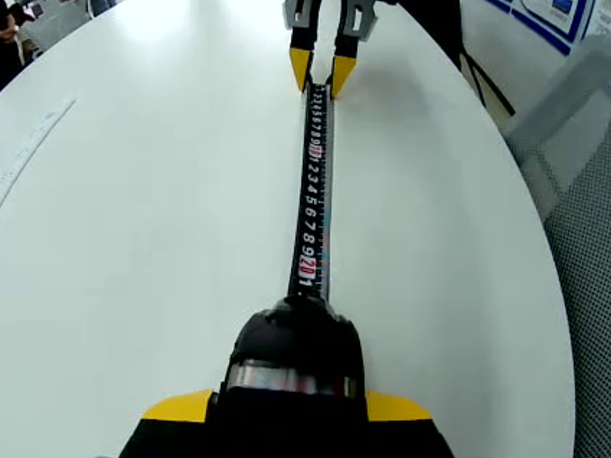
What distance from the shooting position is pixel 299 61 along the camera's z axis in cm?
26.7

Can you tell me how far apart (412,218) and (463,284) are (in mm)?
60

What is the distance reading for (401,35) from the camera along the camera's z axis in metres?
0.45

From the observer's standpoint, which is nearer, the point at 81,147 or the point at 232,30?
the point at 81,147

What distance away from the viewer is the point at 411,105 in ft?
0.97

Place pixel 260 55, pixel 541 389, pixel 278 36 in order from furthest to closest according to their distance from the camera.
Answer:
pixel 278 36, pixel 260 55, pixel 541 389

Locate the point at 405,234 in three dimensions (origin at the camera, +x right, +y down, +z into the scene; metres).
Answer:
(0.069, 0.003, 0.202)

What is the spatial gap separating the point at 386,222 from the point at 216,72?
0.944 feet

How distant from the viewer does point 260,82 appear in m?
0.32

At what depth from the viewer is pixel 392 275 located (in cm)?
18.4

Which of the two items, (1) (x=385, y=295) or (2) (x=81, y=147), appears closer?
(1) (x=385, y=295)

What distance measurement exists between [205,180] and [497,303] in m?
0.23

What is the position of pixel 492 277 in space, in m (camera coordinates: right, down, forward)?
(0.132, 0.031, 0.184)

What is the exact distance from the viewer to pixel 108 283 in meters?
0.18

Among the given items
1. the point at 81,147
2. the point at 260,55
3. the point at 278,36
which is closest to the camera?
the point at 81,147

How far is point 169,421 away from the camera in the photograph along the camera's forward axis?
74mm

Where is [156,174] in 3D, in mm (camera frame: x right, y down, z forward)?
(-125, -48, 233)

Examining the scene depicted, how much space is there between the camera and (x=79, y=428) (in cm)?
11.8

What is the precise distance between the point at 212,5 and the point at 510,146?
2.420 ft

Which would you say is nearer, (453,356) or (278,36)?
(453,356)

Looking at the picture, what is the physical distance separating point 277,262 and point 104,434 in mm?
157

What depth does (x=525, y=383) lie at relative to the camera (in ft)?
0.46

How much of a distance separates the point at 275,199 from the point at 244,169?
4.2 cm
